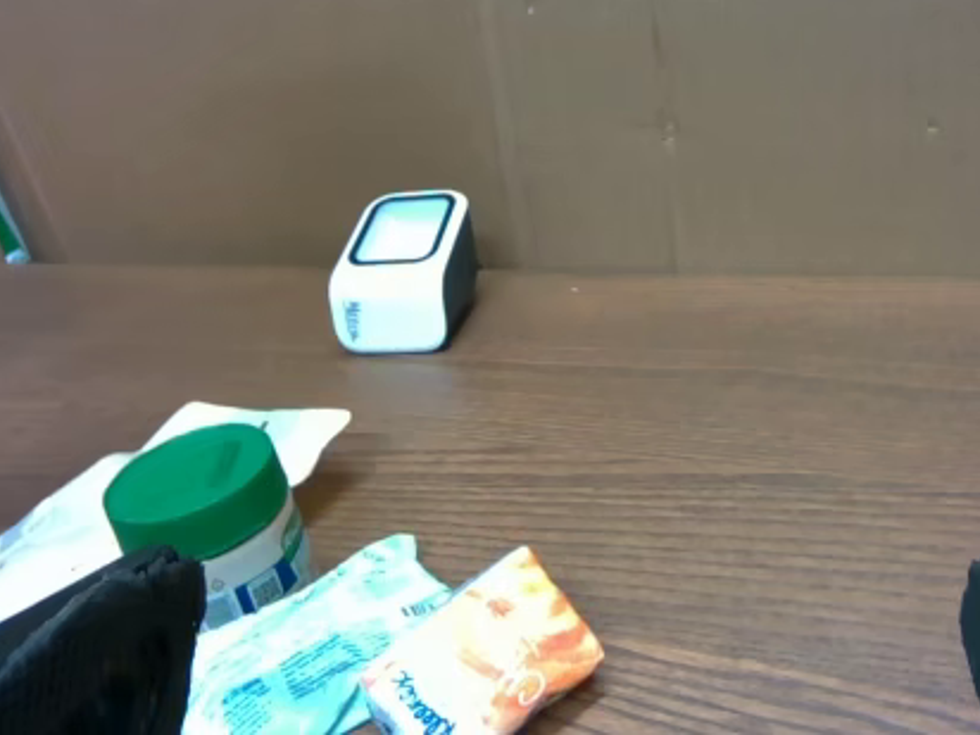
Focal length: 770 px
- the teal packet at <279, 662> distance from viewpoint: 28.5 centimetres.
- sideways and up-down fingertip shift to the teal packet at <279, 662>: 11.9 centimetres to the left, then 16.8 centimetres down.
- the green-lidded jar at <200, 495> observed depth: 29.9 centimetres.
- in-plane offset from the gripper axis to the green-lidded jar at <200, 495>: 15.6 centimetres to the left, then 12.1 centimetres down.
